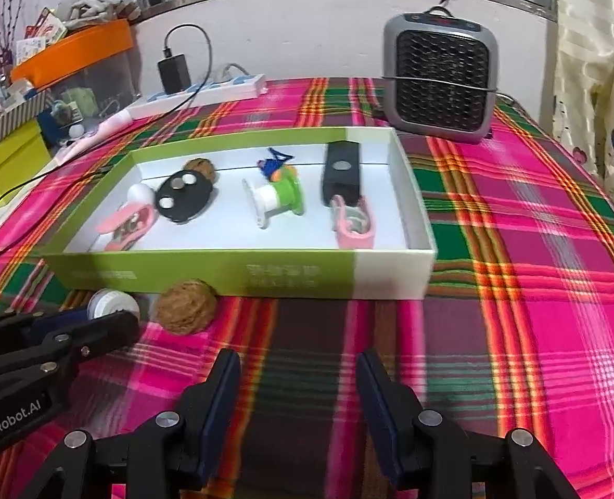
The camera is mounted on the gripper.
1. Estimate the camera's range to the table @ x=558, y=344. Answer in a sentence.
The table @ x=558, y=344 has a depth from the camera of 5.1 inches.
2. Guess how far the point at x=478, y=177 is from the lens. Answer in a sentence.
The distance between the camera and the point at x=478, y=177 comes out to 9.8 inches.
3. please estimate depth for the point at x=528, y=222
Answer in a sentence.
Seen from the camera, the point at x=528, y=222 lies at a depth of 7.9 inches.
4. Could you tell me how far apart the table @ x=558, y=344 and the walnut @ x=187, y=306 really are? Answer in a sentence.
A straight line from the table @ x=558, y=344 to the walnut @ x=187, y=306 would be 7.7 inches long.
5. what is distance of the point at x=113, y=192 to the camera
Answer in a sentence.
The distance from the camera to the point at x=113, y=192 is 9.5 inches.
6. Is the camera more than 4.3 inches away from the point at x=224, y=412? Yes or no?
no
